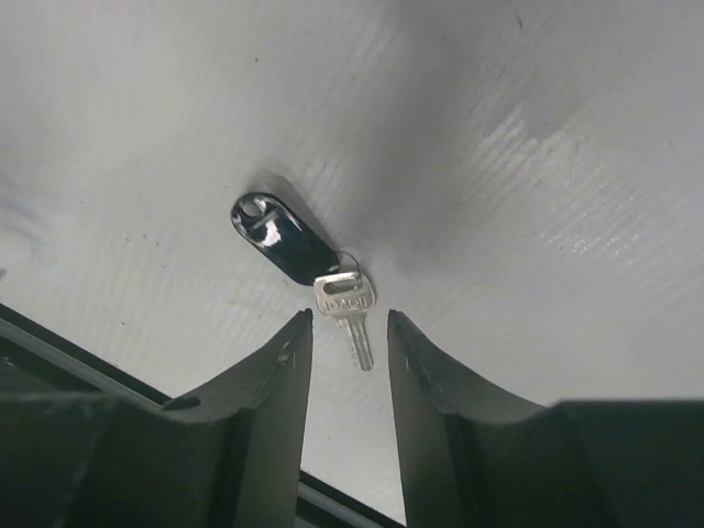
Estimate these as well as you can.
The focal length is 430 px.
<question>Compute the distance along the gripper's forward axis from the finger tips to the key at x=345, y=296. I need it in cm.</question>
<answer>Around 2.2 cm</answer>
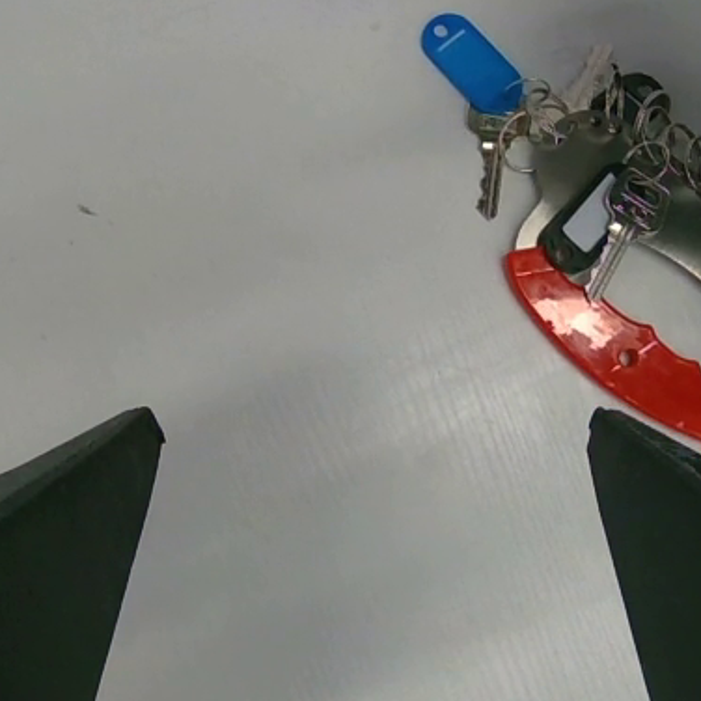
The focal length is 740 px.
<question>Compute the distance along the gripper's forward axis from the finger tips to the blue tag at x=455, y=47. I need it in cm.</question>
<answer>Around 19.1 cm</answer>
